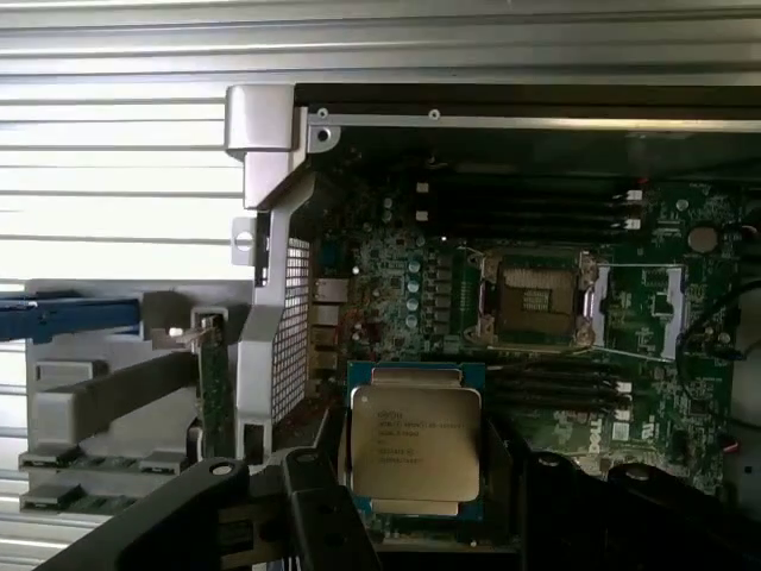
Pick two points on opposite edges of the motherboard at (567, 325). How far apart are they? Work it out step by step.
Actual size ≈ 30.8 cm
Edge pixels: (313, 305), (733, 339)
Apparent size = sqrt((733 - 313)^2 + (339 - 305)^2) = 421 px
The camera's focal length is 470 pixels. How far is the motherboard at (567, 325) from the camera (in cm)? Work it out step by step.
Depth = focal length * actual size / apparent size = 470 * 30.8 / 421 = 34.4 cm
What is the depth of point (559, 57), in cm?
35.9
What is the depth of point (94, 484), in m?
0.408
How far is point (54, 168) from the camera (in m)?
0.411
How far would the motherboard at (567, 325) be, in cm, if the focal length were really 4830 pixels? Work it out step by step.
Depth = focal length * actual size / apparent size = 4830 * 30.8 / 421 = 353.4 cm
